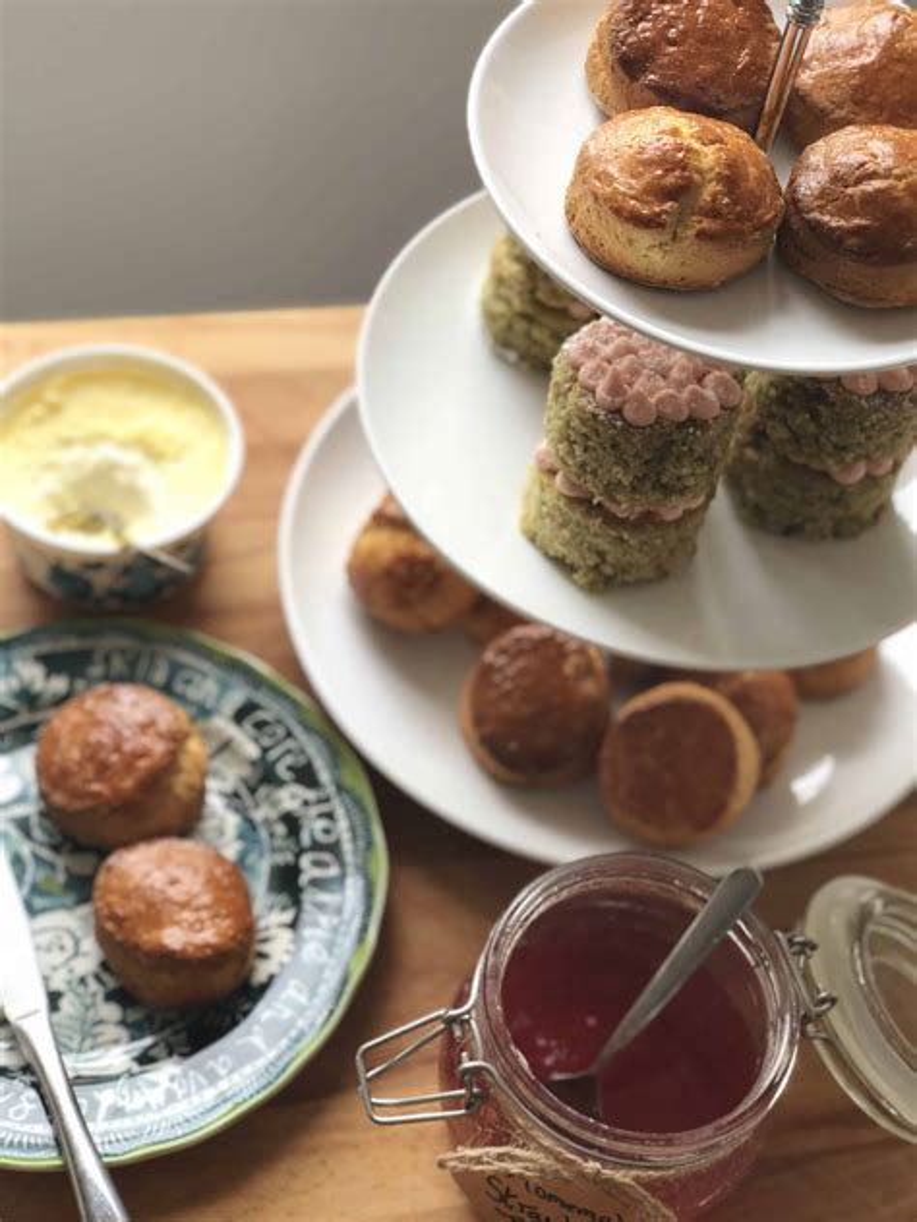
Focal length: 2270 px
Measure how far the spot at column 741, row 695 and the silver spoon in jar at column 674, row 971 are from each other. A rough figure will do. about 14 cm
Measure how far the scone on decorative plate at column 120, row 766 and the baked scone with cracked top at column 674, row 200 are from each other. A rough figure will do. about 26 cm
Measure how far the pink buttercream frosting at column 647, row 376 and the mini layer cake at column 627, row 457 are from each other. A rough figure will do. about 2 cm
